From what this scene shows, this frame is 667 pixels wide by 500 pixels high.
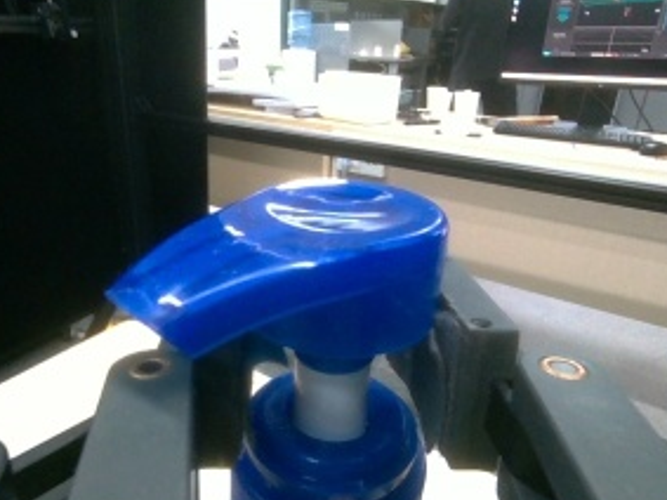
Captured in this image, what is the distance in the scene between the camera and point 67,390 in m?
0.580

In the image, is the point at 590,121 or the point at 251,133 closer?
the point at 251,133

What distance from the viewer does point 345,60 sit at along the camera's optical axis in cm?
493.7

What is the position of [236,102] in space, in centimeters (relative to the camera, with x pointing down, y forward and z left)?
(-57.1, 195.5, 37.7)

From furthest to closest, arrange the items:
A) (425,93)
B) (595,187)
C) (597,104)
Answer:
(425,93)
(597,104)
(595,187)

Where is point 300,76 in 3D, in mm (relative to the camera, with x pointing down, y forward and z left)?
(-701, 2065, 137)

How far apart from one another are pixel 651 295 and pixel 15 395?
147.3 cm

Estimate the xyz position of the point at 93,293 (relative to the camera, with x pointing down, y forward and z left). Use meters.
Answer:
(0.141, 1.578, 0.775)

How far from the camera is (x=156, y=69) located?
1397 mm

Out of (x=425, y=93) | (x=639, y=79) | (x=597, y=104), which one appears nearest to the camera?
(x=639, y=79)

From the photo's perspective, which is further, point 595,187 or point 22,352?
point 22,352

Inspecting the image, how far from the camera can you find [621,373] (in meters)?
1.801

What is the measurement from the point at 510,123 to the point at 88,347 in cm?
149.9

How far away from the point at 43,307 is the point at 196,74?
82.3 cm

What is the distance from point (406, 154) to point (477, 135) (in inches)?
21.47

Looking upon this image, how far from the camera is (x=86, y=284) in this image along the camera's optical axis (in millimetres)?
1547

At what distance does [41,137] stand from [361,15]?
427.9 cm

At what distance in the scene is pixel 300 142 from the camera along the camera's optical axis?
48.94 inches

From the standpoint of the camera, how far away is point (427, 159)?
1107mm

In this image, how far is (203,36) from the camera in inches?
51.77

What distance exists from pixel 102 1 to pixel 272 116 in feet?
2.087

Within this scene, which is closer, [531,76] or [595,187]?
[595,187]

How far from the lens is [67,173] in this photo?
139.9 centimetres
